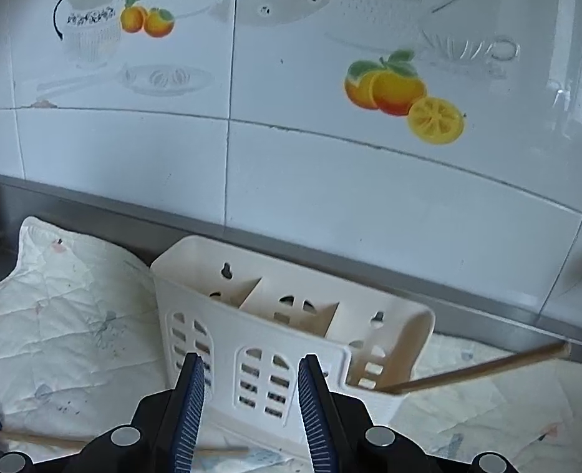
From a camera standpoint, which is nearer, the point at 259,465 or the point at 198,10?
the point at 259,465

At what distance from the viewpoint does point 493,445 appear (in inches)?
11.81

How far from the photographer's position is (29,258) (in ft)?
1.45

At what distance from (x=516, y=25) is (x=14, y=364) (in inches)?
21.69

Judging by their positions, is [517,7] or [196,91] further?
[196,91]

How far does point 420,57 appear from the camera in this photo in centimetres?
26.3

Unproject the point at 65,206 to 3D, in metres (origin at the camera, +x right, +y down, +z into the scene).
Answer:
(-0.274, -0.042, 0.414)

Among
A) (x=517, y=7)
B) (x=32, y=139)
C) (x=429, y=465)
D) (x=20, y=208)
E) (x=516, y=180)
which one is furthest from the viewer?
(x=20, y=208)

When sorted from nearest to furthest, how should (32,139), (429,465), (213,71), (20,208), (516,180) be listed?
(429,465) → (516,180) → (213,71) → (32,139) → (20,208)

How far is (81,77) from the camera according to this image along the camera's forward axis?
0.35 metres

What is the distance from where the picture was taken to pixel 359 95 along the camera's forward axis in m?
0.29

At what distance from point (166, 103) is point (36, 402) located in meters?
0.31

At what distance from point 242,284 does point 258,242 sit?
7.7cm

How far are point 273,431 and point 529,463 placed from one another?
0.27 meters

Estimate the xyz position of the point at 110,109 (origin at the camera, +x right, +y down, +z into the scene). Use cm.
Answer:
(-18.8, -14.0, 36.3)

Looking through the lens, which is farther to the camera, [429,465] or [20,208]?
[20,208]

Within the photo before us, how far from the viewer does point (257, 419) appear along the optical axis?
0.28 m

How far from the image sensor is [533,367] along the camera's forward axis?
0.29 meters

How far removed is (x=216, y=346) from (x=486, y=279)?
0.25m

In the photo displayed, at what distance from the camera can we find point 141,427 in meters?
0.08

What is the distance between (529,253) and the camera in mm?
297

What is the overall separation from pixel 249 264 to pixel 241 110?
0.14 metres

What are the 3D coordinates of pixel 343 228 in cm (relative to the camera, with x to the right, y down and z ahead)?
(4.8, -0.8, 34.7)
